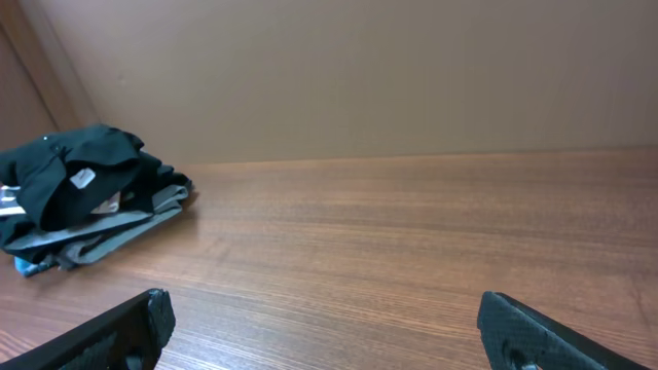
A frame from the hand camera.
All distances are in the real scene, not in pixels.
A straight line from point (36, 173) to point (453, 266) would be 60cm long.
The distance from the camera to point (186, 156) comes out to 86cm.
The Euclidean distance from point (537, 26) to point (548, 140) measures 17cm.
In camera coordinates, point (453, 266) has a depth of 35cm.
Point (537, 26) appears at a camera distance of 45cm.
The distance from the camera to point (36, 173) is 50cm.
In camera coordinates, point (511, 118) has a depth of 53cm.
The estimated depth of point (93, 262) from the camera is 52cm.
